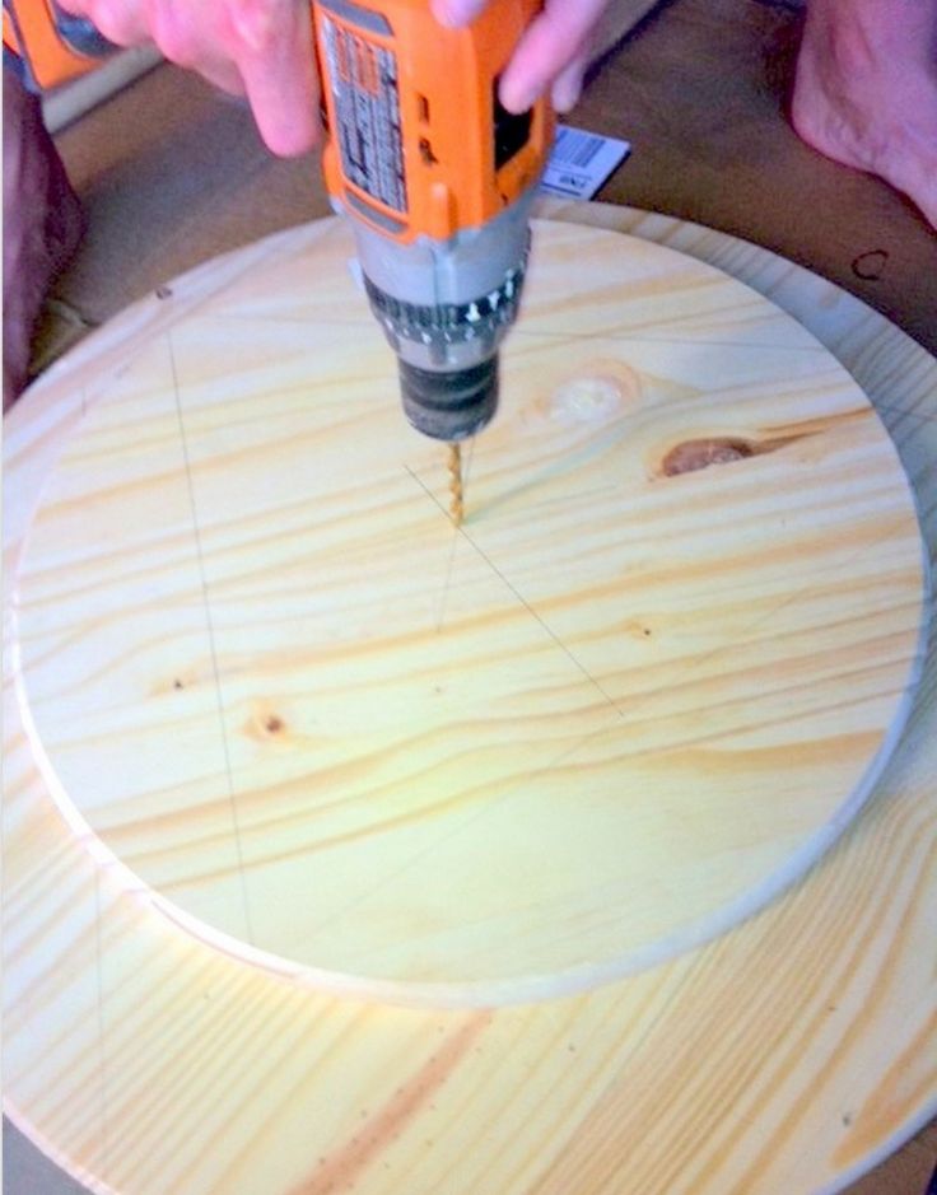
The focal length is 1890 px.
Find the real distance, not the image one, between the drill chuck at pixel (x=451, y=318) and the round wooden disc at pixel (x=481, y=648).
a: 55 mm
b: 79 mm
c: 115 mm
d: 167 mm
d
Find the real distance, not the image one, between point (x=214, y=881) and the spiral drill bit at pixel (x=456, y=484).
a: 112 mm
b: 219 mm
b
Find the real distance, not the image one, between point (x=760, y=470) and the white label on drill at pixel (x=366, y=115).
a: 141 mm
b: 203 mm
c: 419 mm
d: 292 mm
d
